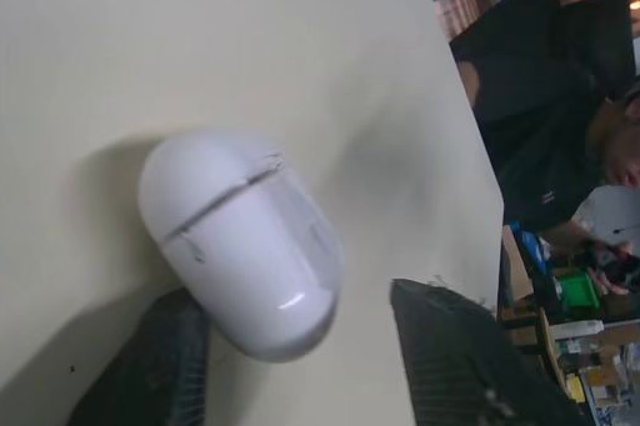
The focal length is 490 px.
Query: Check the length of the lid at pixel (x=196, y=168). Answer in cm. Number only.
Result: 2.2
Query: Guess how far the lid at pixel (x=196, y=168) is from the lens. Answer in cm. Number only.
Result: 7.6
